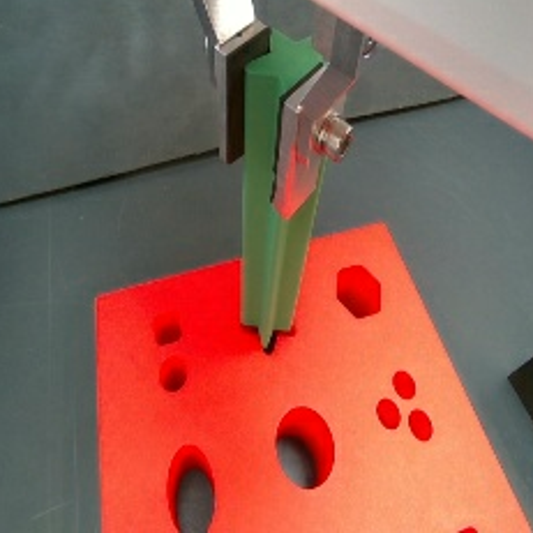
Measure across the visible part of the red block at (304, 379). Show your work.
Real span ≈ 23.6 cm
Edges: (98, 379), (458, 379)
Apparent span = 458 − 98 = 360 px
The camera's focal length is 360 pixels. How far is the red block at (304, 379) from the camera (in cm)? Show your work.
Depth = focal length × real span / apparent span = 360 × 23.6 / 360 = 23.6 cm
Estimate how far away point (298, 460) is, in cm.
25.1
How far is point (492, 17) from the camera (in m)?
0.06
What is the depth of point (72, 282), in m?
0.32
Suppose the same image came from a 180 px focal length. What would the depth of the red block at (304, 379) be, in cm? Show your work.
Depth = focal length × real span / apparent span = 180 × 23.6 / 360 = 11.8 cm
